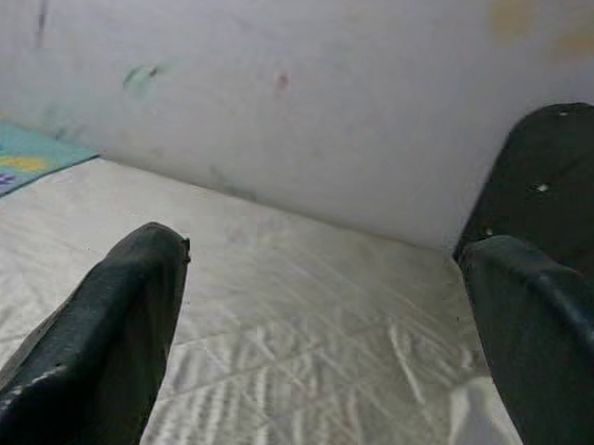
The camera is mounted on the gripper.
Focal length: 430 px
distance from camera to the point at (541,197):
102.6 cm
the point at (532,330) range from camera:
7.5 cm
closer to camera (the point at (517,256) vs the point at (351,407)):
the point at (517,256)
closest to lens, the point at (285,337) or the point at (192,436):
the point at (192,436)
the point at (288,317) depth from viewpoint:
82.1 cm
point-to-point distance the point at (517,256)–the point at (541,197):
108.4 cm
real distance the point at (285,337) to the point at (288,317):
6.4 cm
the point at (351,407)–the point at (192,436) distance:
24.7 cm
